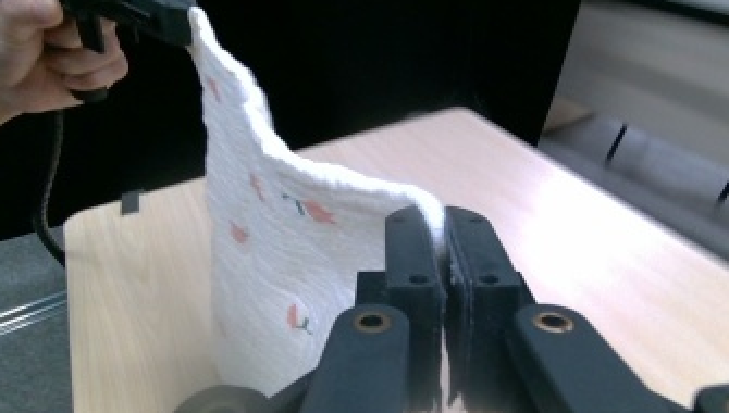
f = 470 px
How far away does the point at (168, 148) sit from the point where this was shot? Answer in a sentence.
The point at (168, 148) lies at roughly 1.21 m from the camera.
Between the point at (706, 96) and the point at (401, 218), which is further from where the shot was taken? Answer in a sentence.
Between the point at (401, 218) and the point at (706, 96), the object deeper in the scene is the point at (706, 96).
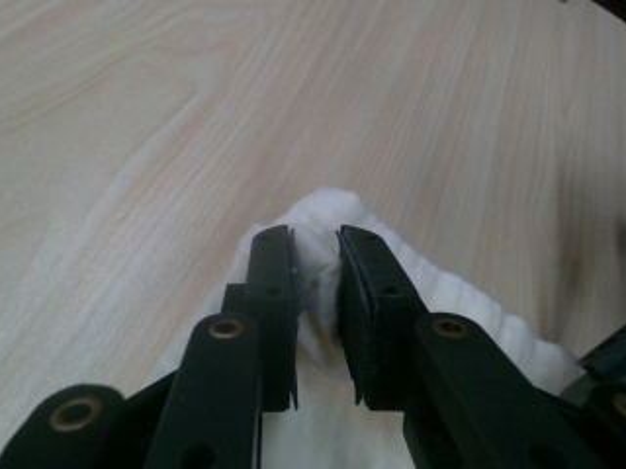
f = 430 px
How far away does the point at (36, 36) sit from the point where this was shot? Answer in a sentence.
The point at (36, 36) lies at roughly 0.14 m from the camera.
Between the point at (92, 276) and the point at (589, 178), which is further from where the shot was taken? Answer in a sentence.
Between the point at (589, 178) and the point at (92, 276), the object deeper in the scene is the point at (589, 178).
